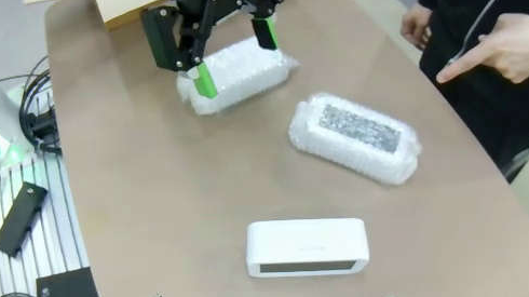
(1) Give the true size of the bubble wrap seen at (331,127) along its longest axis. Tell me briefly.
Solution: I make the bubble wrap seen at (331,127) about 17.6 centimeters.
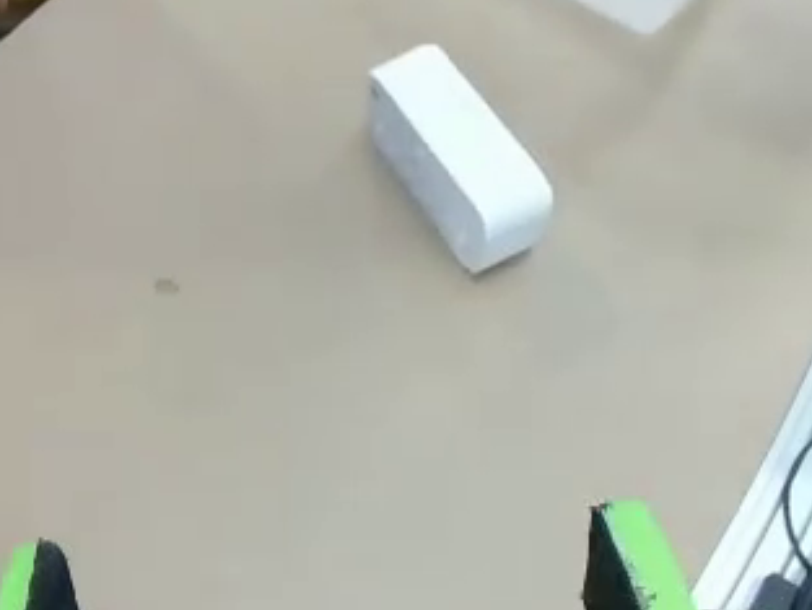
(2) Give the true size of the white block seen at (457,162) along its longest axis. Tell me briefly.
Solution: I make the white block seen at (457,162) about 13.9 centimeters.
